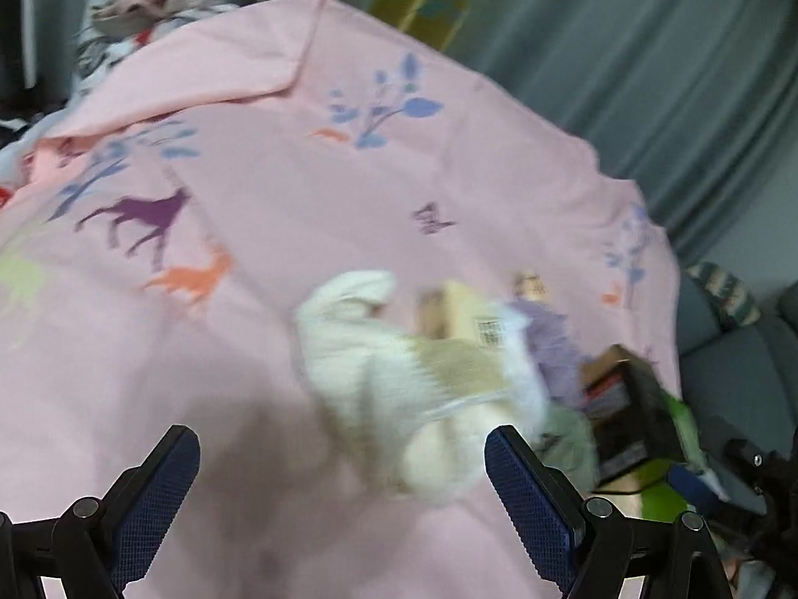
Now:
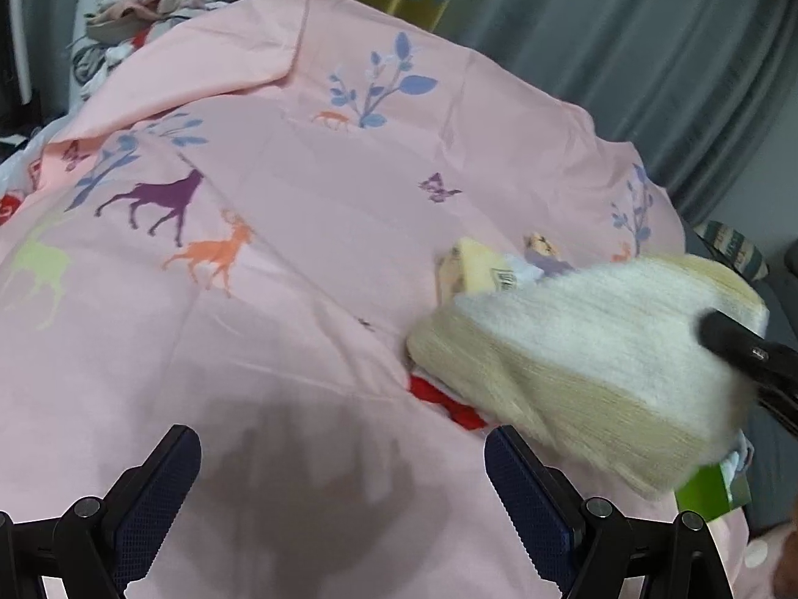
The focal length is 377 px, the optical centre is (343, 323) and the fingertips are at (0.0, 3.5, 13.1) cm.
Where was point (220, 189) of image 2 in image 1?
[205, 210]
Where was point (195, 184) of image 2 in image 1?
[179, 205]
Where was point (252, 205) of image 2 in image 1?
[236, 229]
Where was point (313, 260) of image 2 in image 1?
[294, 292]
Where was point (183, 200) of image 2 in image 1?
[166, 220]
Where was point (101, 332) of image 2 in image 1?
[73, 357]
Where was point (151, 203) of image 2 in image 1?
[135, 220]
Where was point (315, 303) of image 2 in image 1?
[293, 339]
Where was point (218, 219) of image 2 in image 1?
[200, 244]
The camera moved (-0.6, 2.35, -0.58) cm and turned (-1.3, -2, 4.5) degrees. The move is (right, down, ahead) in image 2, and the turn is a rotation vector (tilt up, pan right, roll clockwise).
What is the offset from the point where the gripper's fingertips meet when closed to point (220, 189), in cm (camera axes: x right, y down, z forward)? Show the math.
Match in image 1: (205, 210)
Lens distortion: too large to triangulate
Depth by eye ≈ 31.6 cm
Right of the camera ≈ -11.3 cm
Down from the camera ≈ -12.3 cm
Offset = (right, down, depth) − fingertips = (-11.3, -12.3, 31.6) − (0.0, 3.5, 13.1) = (-11.3, -15.8, 18.5) cm
Between the fingers? no
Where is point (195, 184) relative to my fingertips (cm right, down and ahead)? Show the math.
Match in image 1: (179, 205)
Lens distortion: too large to triangulate
Depth by eye ≈ 27.9 cm
Right of the camera ≈ -12.3 cm
Down from the camera ≈ -11.5 cm
Offset = (right, down, depth) − fingertips = (-12.3, -11.5, 27.9) − (0.0, 3.5, 13.1) = (-12.3, -15.0, 14.8) cm
Between the fingers? no
